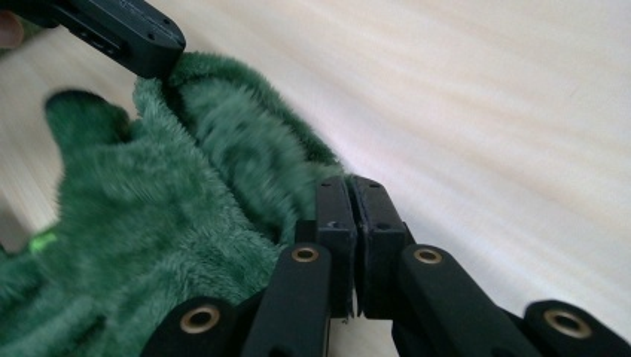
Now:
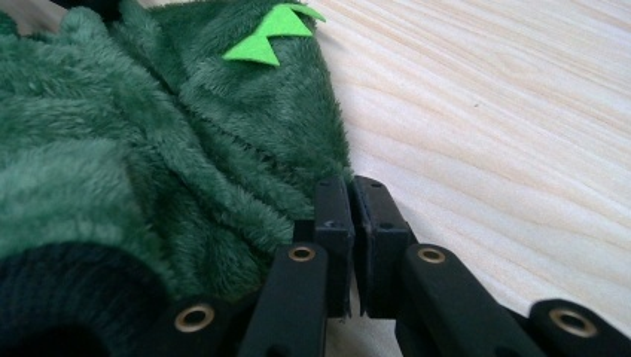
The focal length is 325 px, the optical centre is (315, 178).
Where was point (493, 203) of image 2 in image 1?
[593, 164]
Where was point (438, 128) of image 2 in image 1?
[543, 108]
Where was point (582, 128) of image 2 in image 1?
out of view
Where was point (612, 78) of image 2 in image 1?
out of view
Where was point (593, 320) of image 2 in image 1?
on the gripper
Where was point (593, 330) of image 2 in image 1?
on the gripper
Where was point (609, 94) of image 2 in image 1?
out of view
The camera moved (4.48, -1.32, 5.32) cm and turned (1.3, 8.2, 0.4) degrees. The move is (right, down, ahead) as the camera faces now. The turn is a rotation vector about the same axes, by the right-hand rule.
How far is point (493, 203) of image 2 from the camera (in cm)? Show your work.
Match in image 1: (593, 164)
Lens distortion: small
Without the rotation = (593, 164) rotated by (-1.3, -8.2, -0.4) degrees = (521, 171)
Parallax in y = 171 − 203 = -32 px
Pixels from centre = 171 − 178 = -7 px
Depth = (focal length × move down − pixels from centre × move ahead) ÷ parallax = (325 × (-1.32) − (-7) × 5.32) ÷ (-32) = (-429 − (-37.24)) ÷ (-32) = -391.76 ÷ (-32) = 12.2 cm
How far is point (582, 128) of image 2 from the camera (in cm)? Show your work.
Match in image 1: out of view, so can't triangulate
Depth ≈ 13.5 cm
